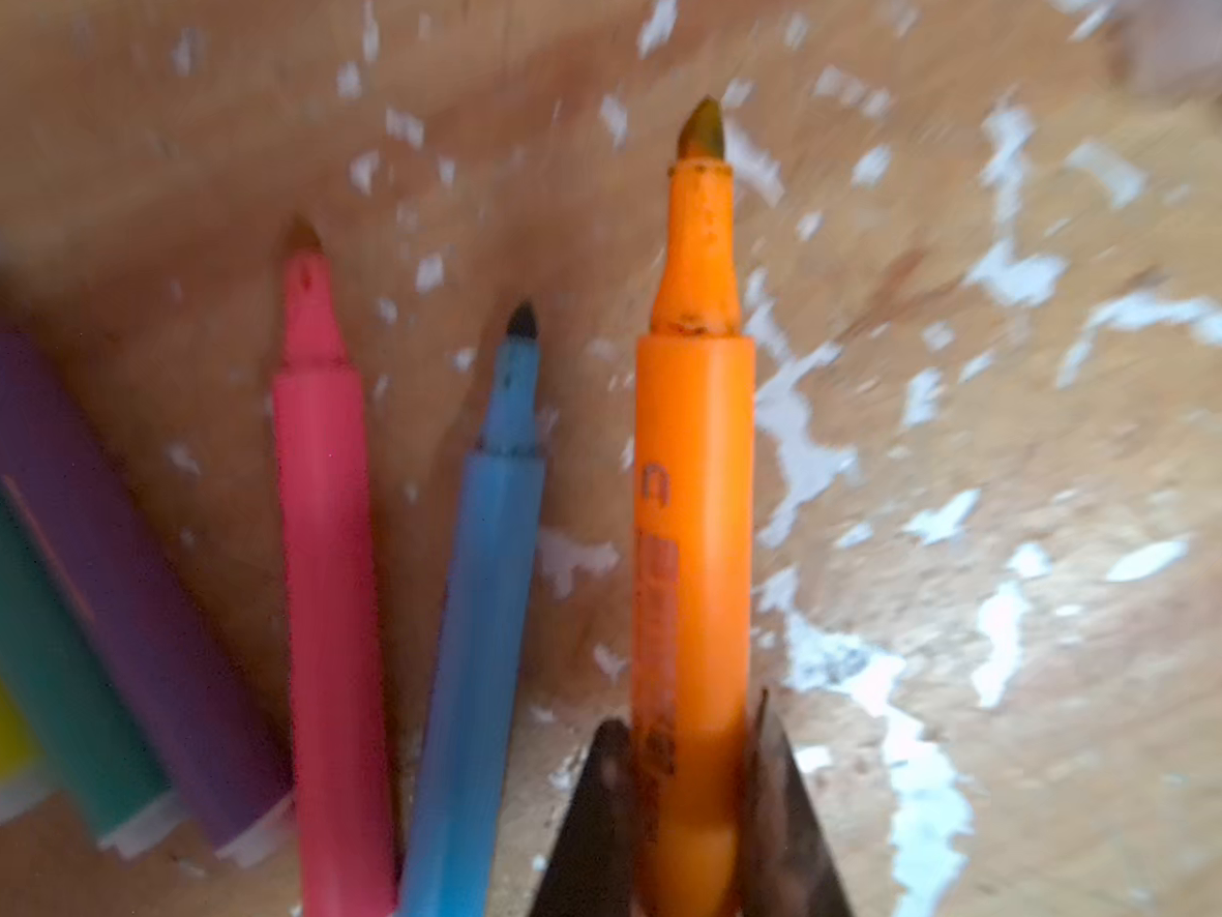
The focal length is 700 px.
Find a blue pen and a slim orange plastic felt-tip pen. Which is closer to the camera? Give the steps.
Blue pen: at (463, 764), depth ≈ 12.3 cm
Slim orange plastic felt-tip pen: at (696, 359), depth ≈ 8.0 cm
Depths: 8.0 < 12.3
Answer: slim orange plastic felt-tip pen
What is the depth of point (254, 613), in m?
0.14
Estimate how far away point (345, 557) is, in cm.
12.6
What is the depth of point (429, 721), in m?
0.13
